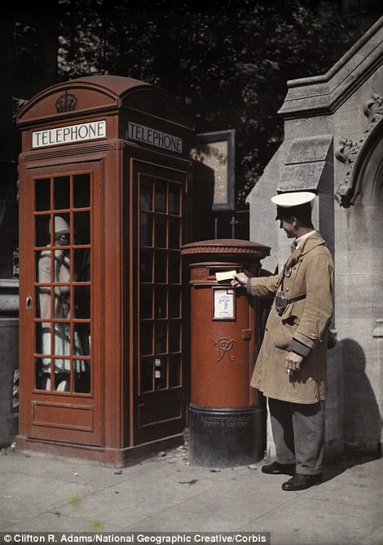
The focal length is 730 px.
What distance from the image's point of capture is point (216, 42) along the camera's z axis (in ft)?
42.6

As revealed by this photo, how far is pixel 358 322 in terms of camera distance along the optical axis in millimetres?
6586

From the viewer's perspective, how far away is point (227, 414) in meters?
6.18

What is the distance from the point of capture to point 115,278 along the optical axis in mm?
6344

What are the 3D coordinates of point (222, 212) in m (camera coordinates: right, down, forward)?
(0.33, -0.62, 7.59)

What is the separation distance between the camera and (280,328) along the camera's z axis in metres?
5.53

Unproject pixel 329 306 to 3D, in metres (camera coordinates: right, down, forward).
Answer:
(1.00, 0.24, 5.27)

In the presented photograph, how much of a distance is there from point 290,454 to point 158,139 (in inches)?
122

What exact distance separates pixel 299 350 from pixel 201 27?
29.4 feet

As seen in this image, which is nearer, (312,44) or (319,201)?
(319,201)

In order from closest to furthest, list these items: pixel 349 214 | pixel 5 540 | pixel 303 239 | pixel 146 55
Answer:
pixel 5 540 < pixel 303 239 < pixel 349 214 < pixel 146 55

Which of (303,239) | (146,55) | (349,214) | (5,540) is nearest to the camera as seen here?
(5,540)

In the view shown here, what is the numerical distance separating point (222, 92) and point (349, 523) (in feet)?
32.9

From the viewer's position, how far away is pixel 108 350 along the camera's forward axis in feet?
20.9

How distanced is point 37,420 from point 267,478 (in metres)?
2.29

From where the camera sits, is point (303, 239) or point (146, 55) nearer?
point (303, 239)

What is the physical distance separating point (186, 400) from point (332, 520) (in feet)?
8.97

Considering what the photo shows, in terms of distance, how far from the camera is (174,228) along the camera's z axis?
23.3ft

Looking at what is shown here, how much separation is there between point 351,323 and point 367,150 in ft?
5.08

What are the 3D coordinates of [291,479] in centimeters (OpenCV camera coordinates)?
(75, 155, 550)

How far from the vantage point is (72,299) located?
263 inches

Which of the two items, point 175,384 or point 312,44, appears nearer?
point 175,384

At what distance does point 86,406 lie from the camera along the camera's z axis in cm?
649
